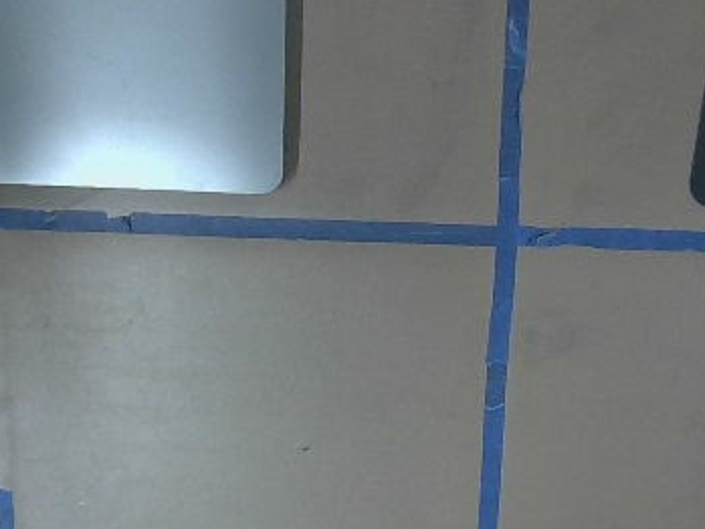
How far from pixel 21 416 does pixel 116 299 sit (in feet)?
0.26

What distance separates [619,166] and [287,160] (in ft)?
0.51

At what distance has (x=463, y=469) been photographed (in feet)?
1.52

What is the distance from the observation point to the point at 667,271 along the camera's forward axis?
0.45m

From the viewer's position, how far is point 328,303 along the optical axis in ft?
1.50

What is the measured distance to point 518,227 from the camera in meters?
0.45

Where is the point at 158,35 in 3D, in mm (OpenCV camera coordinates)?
(-87, -103, 436)

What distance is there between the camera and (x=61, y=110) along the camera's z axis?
44.2cm

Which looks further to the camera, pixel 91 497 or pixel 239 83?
pixel 91 497

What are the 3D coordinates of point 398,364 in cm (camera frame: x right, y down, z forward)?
(2.3, 4.9, 45.8)

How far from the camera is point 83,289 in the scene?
0.46m

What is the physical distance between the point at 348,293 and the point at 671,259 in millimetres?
155

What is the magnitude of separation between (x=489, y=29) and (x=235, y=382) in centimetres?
20.6

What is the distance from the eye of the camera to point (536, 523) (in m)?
0.47

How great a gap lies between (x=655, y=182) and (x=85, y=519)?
0.33 meters

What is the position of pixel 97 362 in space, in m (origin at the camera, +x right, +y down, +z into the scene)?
(-0.125, 0.049, 0.466)

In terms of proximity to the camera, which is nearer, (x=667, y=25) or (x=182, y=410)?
(x=667, y=25)

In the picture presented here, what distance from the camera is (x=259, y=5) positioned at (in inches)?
17.04

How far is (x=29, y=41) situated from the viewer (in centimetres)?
43.9

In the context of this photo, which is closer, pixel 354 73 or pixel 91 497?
pixel 354 73

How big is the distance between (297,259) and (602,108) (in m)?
0.16
